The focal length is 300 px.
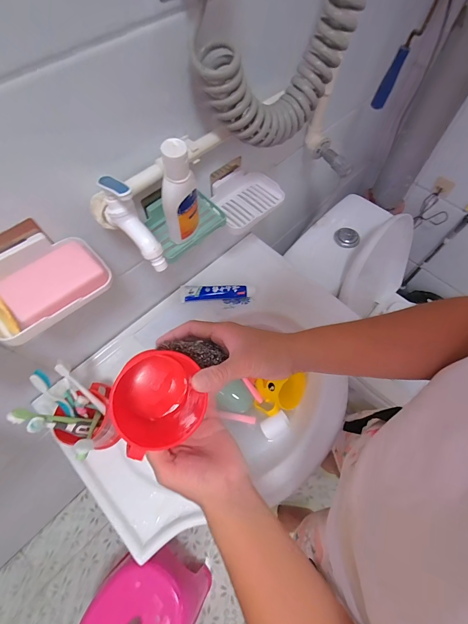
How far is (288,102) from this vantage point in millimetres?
455

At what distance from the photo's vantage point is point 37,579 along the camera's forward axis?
1.119 meters

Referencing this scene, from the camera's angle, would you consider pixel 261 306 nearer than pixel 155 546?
No

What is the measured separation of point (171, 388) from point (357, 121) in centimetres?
100.6

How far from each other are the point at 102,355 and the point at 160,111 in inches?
18.45

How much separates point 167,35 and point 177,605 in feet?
4.193

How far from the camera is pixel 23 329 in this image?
1.087ft

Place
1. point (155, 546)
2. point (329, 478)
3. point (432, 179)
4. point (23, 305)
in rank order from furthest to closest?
point (329, 478) → point (432, 179) → point (155, 546) → point (23, 305)

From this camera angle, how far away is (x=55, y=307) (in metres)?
0.344

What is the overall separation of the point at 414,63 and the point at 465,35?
179 millimetres

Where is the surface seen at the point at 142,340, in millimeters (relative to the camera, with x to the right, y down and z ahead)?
(-195, 63, 651)

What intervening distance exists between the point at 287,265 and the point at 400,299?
1.908ft

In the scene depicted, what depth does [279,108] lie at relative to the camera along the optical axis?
1.465ft

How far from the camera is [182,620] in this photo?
0.868 meters

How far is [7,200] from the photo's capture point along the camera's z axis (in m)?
0.422

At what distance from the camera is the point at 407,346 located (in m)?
0.299

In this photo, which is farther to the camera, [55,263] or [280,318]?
[280,318]

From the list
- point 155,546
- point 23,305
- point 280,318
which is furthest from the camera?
point 280,318

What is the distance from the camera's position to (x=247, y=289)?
70.8 cm

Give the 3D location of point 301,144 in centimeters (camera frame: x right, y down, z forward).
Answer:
(15.8, -39.1, 69.6)

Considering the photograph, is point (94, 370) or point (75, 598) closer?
point (94, 370)

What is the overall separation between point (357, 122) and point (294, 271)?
0.583 m

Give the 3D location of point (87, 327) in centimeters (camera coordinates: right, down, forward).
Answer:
(-29.2, 3.1, 60.8)
